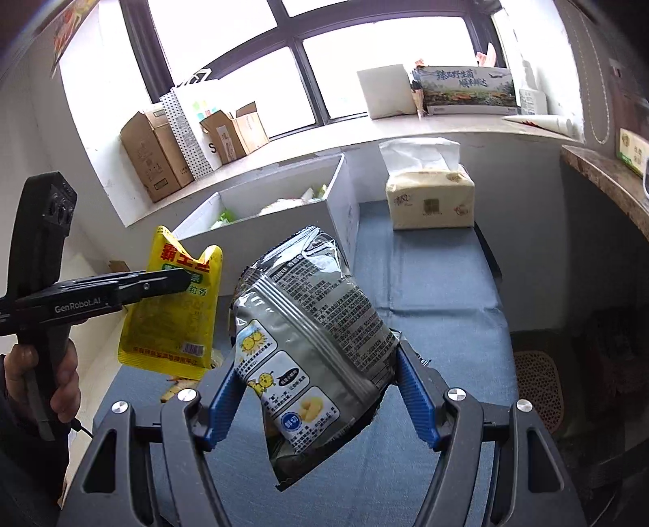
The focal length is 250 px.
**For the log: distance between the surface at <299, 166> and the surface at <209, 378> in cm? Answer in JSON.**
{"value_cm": 42.7}

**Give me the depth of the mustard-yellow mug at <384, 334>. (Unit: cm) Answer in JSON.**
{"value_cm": null}

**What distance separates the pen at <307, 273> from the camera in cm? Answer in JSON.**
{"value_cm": null}

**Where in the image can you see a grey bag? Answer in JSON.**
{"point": [308, 337]}

